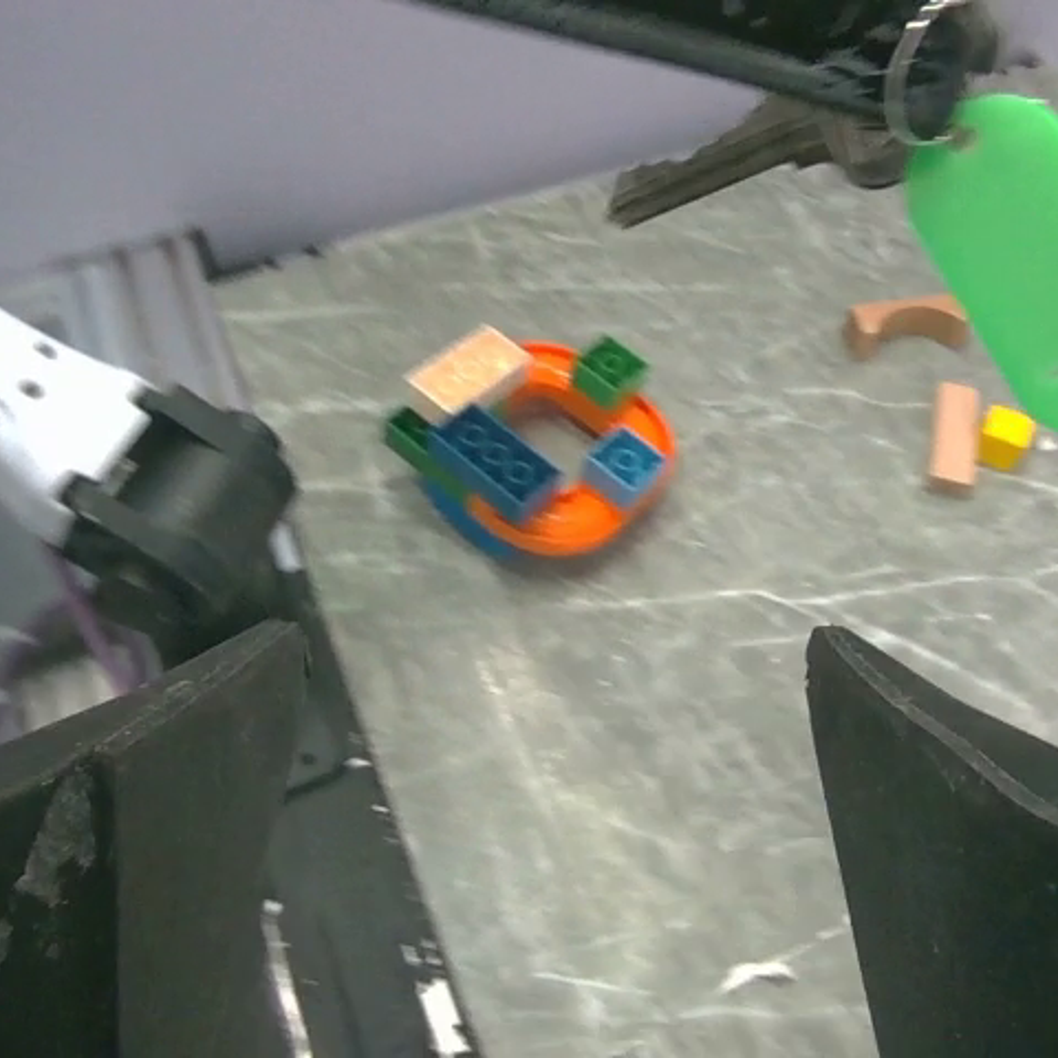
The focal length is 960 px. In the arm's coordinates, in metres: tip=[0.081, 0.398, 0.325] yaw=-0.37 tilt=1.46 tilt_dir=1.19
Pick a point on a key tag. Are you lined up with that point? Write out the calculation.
Key tag: pixel (1045, 265)
Spot straight below the gripper: (553, 975)
Error right in the picture ≈ 0.063 m
Error up in the picture ≈ 0.028 m
Picture right, in the arm's axes = (cos(yaw), sin(yaw)) = (cos(-0.37), sin(-0.37)) = (0.932, -0.362)
Picture up, in the arm's axes = (-sin(yaw), cos(yaw)) = (0.362, 0.932)
Move = error right * picture right + error up * picture up = 0.063 * (0.932, -0.362) + 0.028 * (0.362, 0.932) = (0.069, 0.003) m
Goal = tip + move = (0.081, 0.398) + (0.069, 0.003) = (0.150, 0.401) m
Length of the move = sqrt(0.069^2 + 0.003^2) = 0.069 m
Lined up (within 0.02 m)? 0.069 >= 0.02, so no
